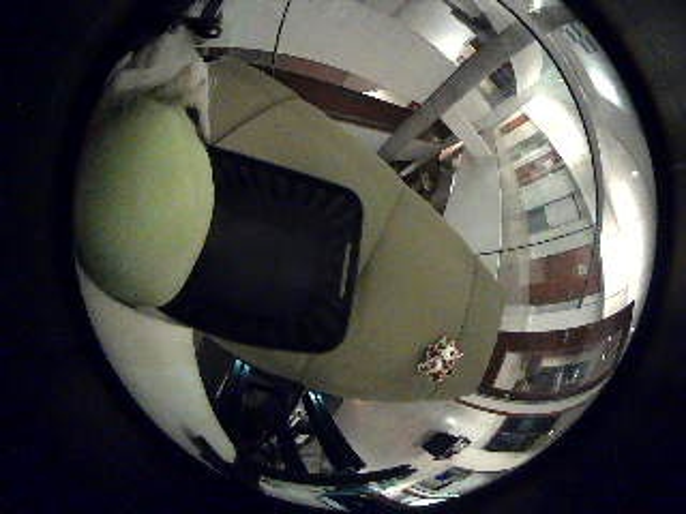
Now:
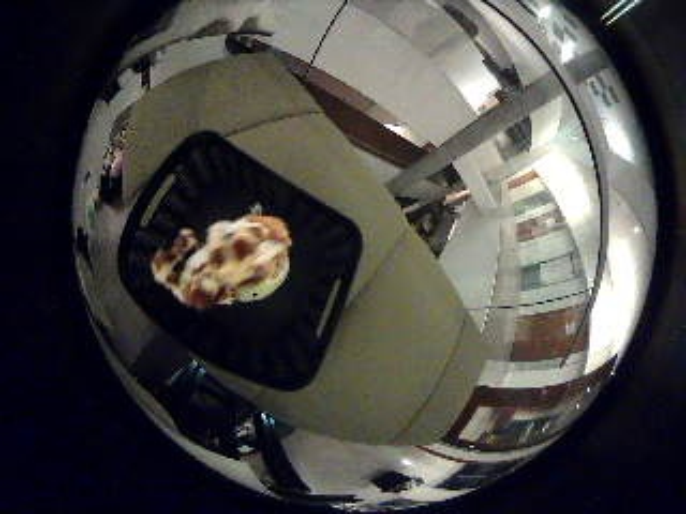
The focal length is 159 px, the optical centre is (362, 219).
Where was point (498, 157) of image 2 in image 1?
[485, 105]
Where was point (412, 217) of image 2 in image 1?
[410, 178]
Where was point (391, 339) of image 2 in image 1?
[409, 293]
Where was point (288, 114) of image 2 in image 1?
[267, 106]
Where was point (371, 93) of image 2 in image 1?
[343, 64]
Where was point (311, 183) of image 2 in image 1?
[305, 165]
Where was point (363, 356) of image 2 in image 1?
[387, 313]
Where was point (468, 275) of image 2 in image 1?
[475, 226]
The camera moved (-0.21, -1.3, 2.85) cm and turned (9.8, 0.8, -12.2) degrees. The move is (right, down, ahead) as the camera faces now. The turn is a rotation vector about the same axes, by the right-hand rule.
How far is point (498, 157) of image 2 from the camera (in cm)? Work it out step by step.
In image 1: (485, 105)
Lens distortion: too large to triangulate
Depth by eye ≈ 436.8 cm
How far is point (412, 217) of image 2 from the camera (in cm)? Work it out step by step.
In image 1: (410, 178)
Lens distortion: small
Corrected for the turn = (410, 178) rotated by (-9.8, -0.8, 12.2) degrees = (411, 216)
Disparity in x = 411 − 412 = -1 px, too small to triangulate
Depth by eye ≈ 644.7 cm
